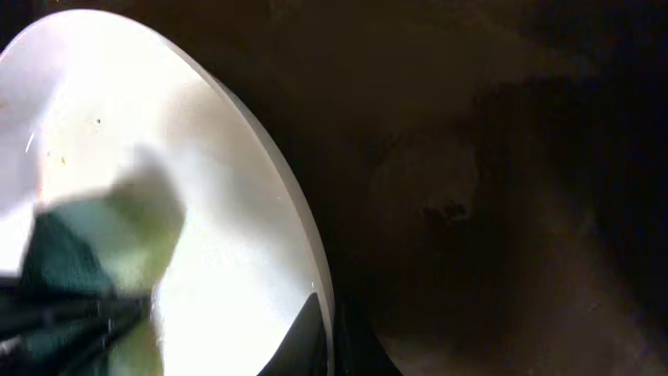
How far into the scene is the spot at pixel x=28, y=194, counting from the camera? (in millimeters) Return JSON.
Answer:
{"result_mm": 158}
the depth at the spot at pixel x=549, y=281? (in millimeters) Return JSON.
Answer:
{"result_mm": 76}
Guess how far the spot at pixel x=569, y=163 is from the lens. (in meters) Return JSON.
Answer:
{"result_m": 0.071}
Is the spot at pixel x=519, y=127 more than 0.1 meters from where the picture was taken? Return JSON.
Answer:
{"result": false}
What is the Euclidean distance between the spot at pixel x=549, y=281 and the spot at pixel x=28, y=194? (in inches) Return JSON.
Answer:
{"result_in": 8.2}
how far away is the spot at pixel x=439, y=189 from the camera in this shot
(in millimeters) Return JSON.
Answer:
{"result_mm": 84}
